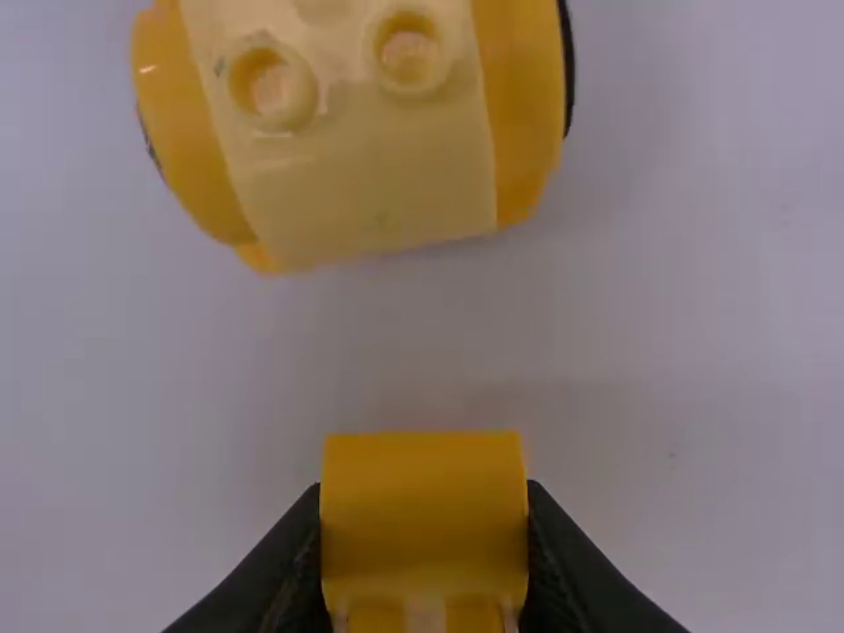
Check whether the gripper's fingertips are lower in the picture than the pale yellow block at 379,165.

yes

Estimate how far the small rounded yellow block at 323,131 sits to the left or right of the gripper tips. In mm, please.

left 12 millimetres

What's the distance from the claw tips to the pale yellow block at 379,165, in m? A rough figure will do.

0.06 metres

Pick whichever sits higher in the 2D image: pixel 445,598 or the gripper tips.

the gripper tips

